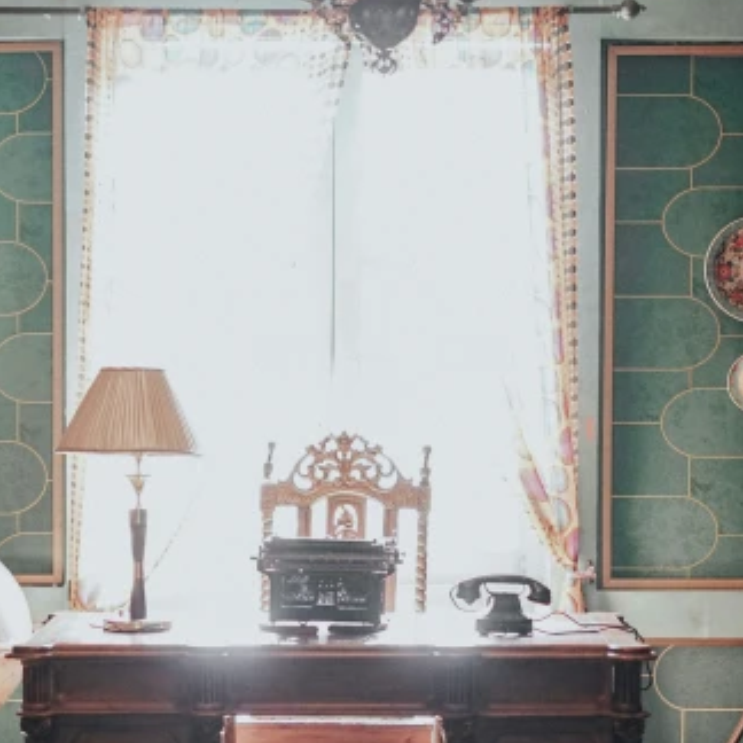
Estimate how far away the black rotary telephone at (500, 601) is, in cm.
552.3
